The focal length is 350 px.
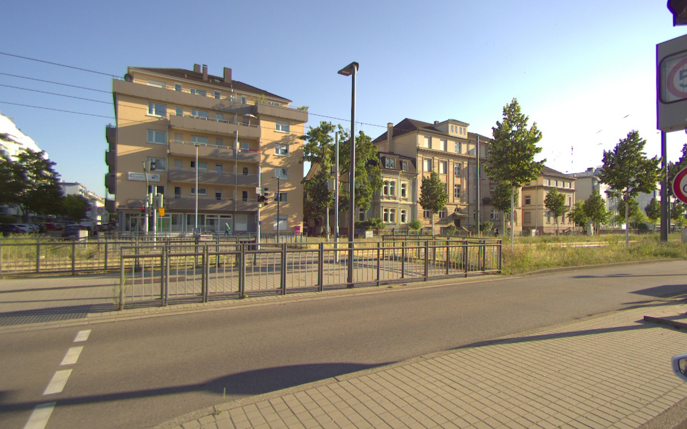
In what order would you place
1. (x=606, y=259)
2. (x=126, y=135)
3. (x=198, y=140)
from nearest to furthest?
(x=606, y=259) < (x=126, y=135) < (x=198, y=140)

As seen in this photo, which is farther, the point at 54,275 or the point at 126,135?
the point at 126,135

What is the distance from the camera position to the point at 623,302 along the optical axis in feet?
21.6

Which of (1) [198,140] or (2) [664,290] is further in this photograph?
(1) [198,140]

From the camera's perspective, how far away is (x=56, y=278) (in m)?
8.14

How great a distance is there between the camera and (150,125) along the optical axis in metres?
36.9

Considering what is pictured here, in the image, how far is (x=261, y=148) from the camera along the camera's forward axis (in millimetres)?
41598

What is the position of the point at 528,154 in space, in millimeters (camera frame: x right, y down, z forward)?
(6673, -2081, 12748)

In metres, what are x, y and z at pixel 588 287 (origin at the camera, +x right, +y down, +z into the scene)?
(5.54, 1.59, 7.96)

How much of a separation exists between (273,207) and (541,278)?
118 feet

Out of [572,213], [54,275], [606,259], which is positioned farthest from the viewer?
[572,213]

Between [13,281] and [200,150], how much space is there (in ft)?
106

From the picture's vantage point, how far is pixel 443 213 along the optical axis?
59.6 metres

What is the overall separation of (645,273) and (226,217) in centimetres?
3797

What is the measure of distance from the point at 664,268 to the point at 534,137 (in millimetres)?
6062

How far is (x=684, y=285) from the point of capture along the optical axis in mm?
8641

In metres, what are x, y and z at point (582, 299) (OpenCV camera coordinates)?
(4.64, 1.58, 6.81)

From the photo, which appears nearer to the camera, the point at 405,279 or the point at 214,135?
the point at 405,279

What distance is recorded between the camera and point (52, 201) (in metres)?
72.7

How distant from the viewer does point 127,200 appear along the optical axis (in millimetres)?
35627

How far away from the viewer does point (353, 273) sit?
30.4ft

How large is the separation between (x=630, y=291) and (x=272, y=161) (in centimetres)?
3835

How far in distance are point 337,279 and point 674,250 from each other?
58.3 ft
